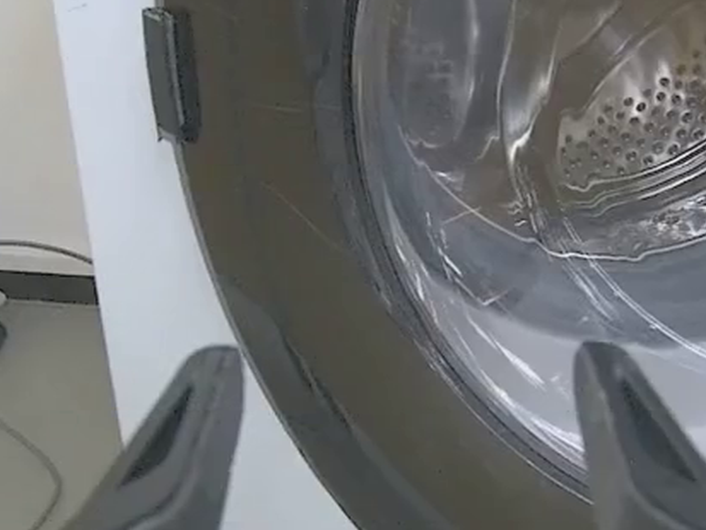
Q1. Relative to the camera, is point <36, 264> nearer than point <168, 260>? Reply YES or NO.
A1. NO.

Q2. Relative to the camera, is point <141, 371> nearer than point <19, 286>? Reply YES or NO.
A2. YES.

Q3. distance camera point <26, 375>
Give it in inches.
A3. The camera's distance to point <26, 375> comes out to 39.7 inches.

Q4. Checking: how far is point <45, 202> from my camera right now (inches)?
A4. The estimated depth of point <45, 202> from the camera is 42.6 inches.

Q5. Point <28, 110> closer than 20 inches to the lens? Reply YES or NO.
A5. NO.

